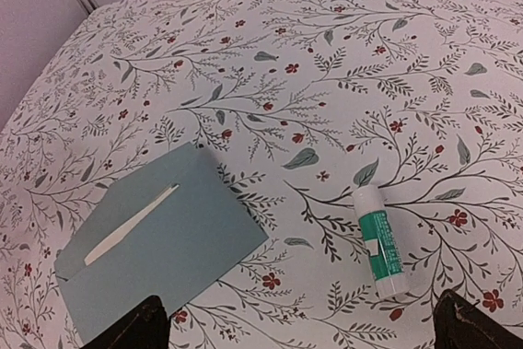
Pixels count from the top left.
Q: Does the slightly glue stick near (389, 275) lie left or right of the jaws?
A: right
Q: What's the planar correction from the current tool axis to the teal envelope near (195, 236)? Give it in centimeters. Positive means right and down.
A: [-9.2, 9.7]
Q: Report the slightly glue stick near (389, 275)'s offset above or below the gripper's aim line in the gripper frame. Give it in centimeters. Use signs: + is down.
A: 7.7
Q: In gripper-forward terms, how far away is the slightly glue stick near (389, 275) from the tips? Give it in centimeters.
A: 8.4
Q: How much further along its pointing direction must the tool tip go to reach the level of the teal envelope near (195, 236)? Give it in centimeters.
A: 15.1
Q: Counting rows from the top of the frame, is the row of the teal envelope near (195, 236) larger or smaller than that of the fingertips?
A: smaller
